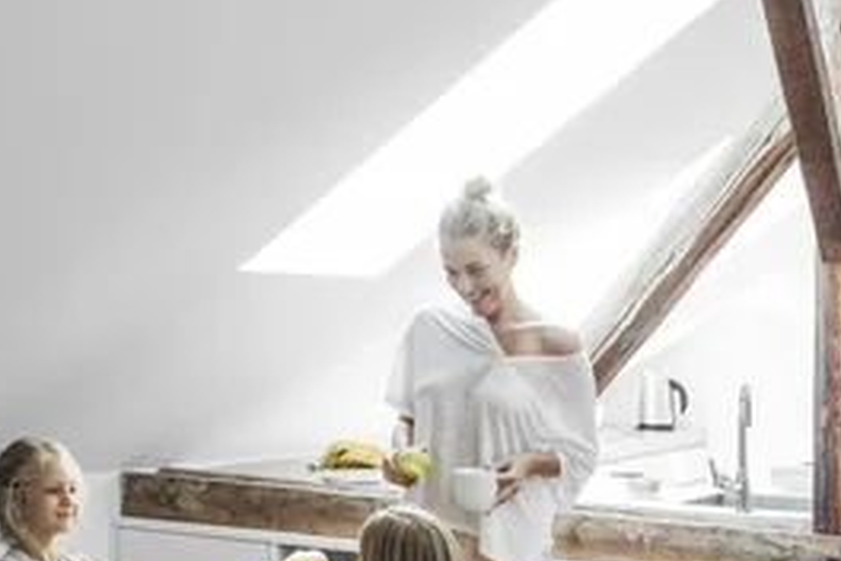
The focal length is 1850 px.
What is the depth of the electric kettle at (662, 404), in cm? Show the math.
Opposite edges: (657, 371), (657, 432)
True span ~ 23.2 cm
Apparent span = 432 - 371 = 61 px
Depth = focal length * true span / apparent span = 1850 * 23.2 / 61 = 703.6 cm
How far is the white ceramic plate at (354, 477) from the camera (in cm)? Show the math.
Opposite edges: (314, 479), (384, 479)
True span ~ 19.8 cm
Apparent span = 384 - 314 = 70 px
Depth = focal length * true span / apparent span = 1850 * 19.8 / 70 = 523.3 cm
